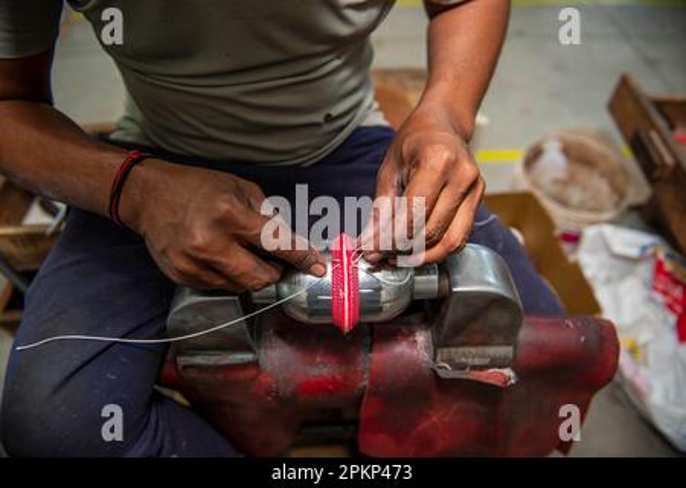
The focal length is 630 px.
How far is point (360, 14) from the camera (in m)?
0.527
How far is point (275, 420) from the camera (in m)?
0.523
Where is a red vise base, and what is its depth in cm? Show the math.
Position in the image: (400, 388)
Endpoints: (166, 383), (610, 378)
Span in pixels = sqrt((610 - 166)^2 + (383 - 378)^2) = 444 px
Physical span: about 35.2 cm
Distance = focal length * physical span / span in pixels = 630 * 35.2 / 444 = 49.9 cm
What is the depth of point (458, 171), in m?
0.457
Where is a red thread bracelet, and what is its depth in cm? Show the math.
Position in the image: (121, 180)
Endpoints: (110, 217), (134, 150)
Span in pixels = sqrt((134 - 110)^2 + (217 - 150)^2) = 71 px
Physical span: about 5.2 cm
Distance = focal length * physical span / span in pixels = 630 * 5.2 / 71 = 46.1 cm
